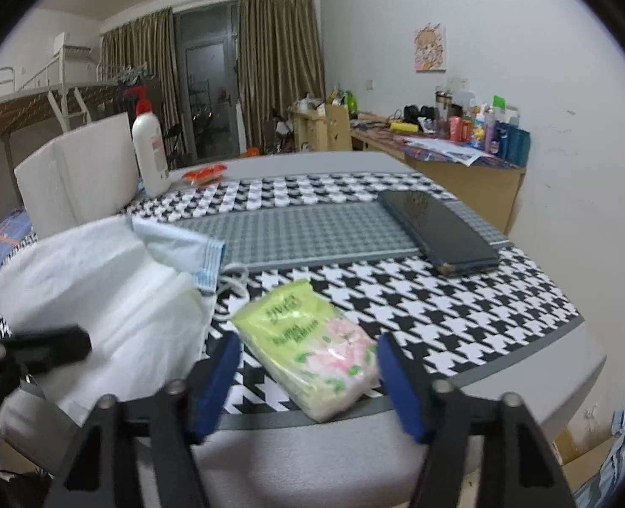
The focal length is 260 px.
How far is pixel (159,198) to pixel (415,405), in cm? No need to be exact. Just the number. 44
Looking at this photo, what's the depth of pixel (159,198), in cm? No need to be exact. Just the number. 37
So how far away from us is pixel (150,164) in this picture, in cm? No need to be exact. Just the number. 34
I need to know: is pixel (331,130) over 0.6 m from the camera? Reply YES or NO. YES
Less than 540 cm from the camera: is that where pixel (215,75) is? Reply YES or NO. YES
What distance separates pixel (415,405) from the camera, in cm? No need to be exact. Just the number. 7
